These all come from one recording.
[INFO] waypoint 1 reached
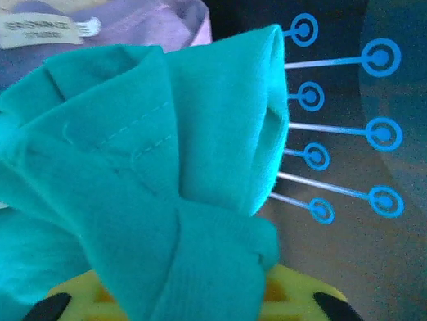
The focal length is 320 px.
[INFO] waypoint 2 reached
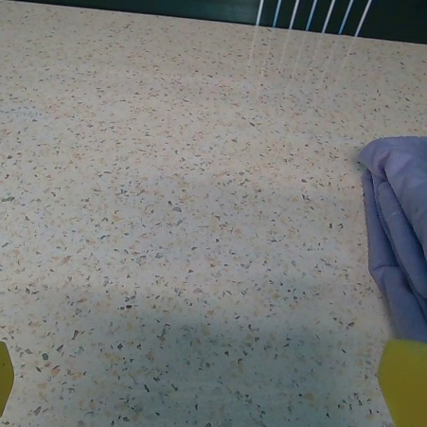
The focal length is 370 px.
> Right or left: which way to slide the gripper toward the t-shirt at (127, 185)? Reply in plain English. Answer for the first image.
Pretty sure it's left.
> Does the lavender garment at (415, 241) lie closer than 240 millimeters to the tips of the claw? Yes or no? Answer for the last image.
yes
